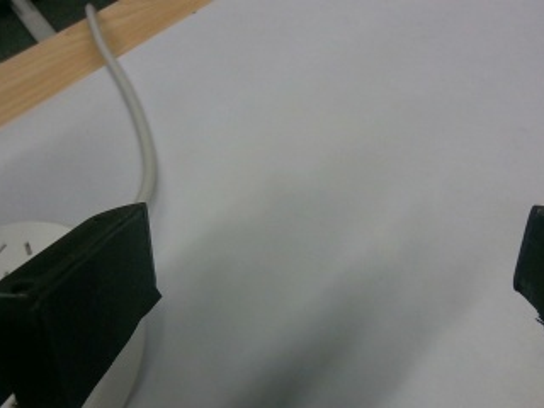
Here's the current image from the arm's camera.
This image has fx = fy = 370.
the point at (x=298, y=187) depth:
209 millimeters.
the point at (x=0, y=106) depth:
293 millimeters.
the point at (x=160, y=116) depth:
246 millimeters.
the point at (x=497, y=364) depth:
156 millimeters.
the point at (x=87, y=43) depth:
316 millimeters.
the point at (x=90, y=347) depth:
70 millimeters.
